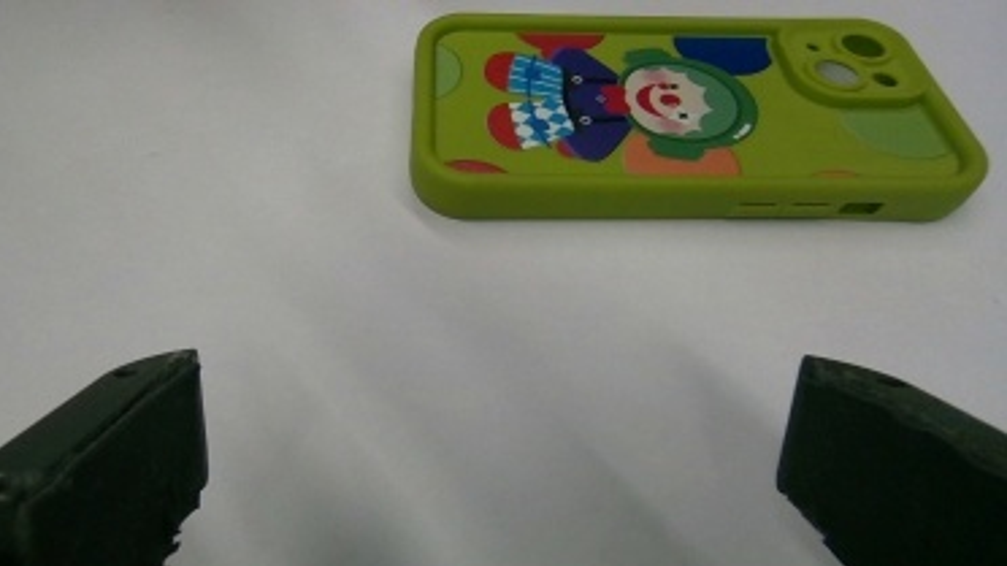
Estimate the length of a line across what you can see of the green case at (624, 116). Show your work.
Physical size: about 15.0 cm
Opposite edges: (415, 116), (956, 116)
Apparent size = 956 - 415 = 541 px
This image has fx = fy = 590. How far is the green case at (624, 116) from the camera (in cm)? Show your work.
Depth = focal length * physical size / apparent size = 590 * 15.0 / 541 = 16.4 cm
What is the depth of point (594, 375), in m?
0.135
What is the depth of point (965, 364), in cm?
13.5
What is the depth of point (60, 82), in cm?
19.4
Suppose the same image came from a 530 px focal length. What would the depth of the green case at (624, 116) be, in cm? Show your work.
Depth = focal length * physical size / apparent size = 530 * 15.0 / 541 = 14.7 cm
